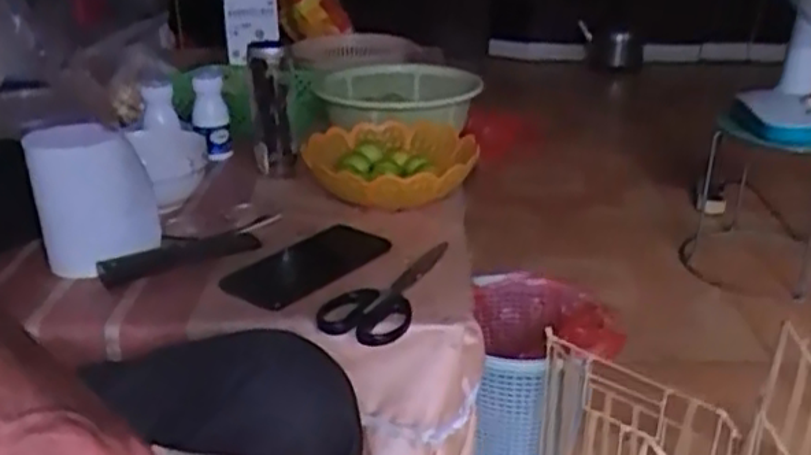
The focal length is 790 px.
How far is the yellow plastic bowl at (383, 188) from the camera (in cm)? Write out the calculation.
Endpoints: (306, 166), (480, 151)
Real span: about 20.6 cm
Span in the image = sqrt((480 - 306)^2 + (166 - 151)^2) = 175 px
Depth = focal length * real span / span in the image = 790 * 20.6 / 175 = 93.0 cm
